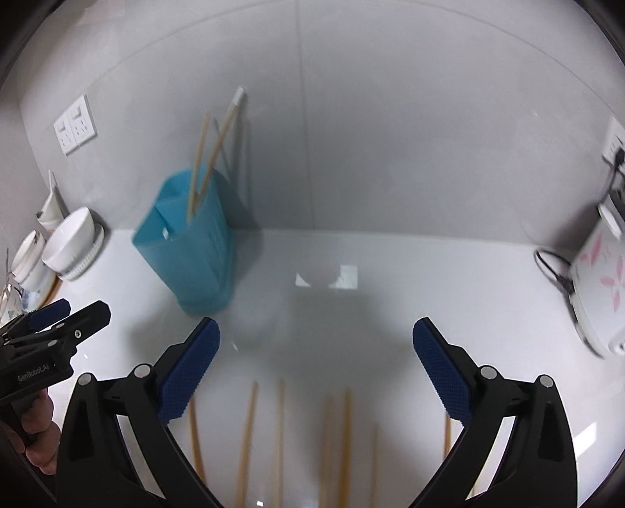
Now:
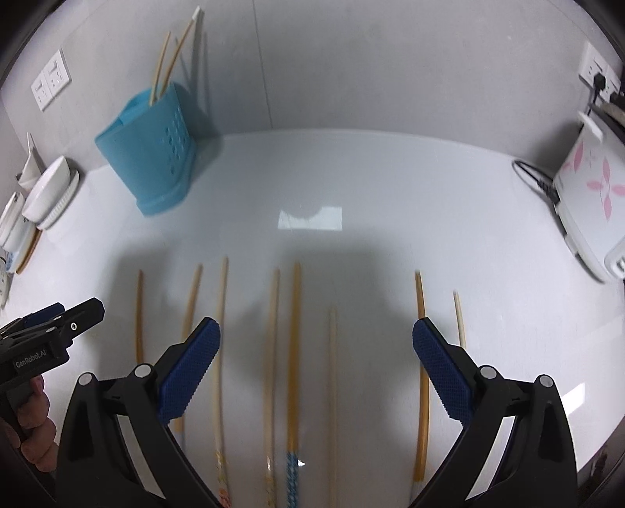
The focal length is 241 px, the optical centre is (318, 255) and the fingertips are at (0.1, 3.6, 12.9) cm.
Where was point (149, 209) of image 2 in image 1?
[190, 311]
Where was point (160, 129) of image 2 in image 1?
[205, 237]
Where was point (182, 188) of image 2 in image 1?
[225, 295]
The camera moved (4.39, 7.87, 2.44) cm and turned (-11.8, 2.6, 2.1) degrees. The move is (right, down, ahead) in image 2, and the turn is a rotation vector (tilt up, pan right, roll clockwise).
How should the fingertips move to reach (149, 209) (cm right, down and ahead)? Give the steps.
Match in image 1: (190, 311)
Lens distortion: too large to triangulate
Depth by eye ≈ 24.9 cm
Right of the camera ≈ -21.9 cm
Down from the camera ≈ -5.9 cm
From the fingertips = (right, down, depth) − fingertips = (-21.9, -5.9, 24.9) − (0.1, 3.6, 12.9) = (-22.0, -9.5, 12.0) cm
Is that point where the fingertips would close? no
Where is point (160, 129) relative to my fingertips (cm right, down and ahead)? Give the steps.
Match in image 1: (205, 237)
Lens distortion: too large to triangulate
Depth by eye ≈ 20.3 cm
Right of the camera ≈ -18.1 cm
Down from the camera ≈ -14.4 cm
From the fingertips = (right, down, depth) − fingertips = (-18.1, -14.4, 20.3) − (0.1, 3.6, 12.9) = (-18.2, -18.0, 7.4) cm
Is that point where the fingertips would close? no
